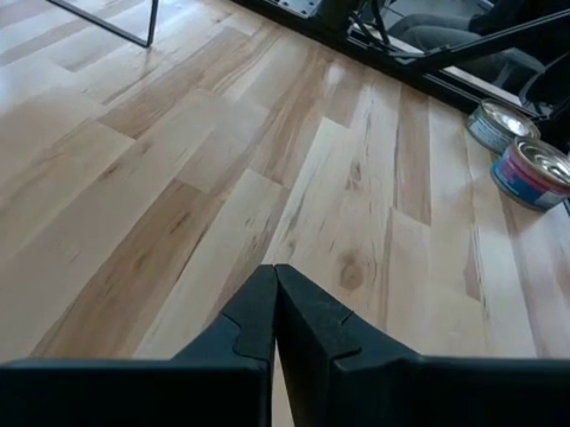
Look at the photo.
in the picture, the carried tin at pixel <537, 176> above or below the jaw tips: Above
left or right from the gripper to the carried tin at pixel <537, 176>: Right
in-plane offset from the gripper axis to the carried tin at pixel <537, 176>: 31.1 cm to the right; 4.5 cm down
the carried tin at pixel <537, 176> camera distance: 41.5 cm
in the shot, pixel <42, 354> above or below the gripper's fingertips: Below
